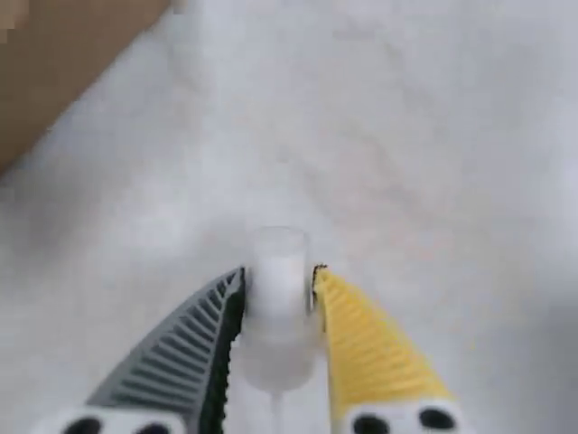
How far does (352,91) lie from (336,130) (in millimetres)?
13

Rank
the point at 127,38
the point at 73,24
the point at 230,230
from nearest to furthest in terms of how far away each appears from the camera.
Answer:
1. the point at 73,24
2. the point at 127,38
3. the point at 230,230

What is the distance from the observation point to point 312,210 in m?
0.137

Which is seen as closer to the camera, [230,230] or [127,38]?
[127,38]

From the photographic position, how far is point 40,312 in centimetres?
15.1

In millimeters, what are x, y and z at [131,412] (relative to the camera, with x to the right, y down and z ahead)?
(-30, 36, 77)

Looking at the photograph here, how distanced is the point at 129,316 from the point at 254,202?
0.064 metres

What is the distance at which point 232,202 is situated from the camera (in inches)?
5.38

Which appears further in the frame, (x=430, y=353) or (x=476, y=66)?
(x=430, y=353)

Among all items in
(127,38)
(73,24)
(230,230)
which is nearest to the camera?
(73,24)

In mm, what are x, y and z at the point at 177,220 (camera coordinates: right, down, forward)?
(-38, 1, 139)

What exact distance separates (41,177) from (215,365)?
92 millimetres

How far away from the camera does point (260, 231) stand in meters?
0.135

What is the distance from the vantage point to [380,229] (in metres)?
0.138

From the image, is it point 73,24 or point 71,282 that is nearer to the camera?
point 73,24

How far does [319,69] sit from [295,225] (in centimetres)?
5.0

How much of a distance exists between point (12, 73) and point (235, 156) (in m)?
0.062

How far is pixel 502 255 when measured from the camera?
0.139 meters

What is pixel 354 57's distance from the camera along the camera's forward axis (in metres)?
0.123

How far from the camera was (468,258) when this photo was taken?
0.140 m

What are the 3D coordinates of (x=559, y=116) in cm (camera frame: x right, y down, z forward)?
(8.3, -3.2, 12.6)

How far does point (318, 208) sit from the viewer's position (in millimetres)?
136

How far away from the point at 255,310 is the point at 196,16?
0.289ft
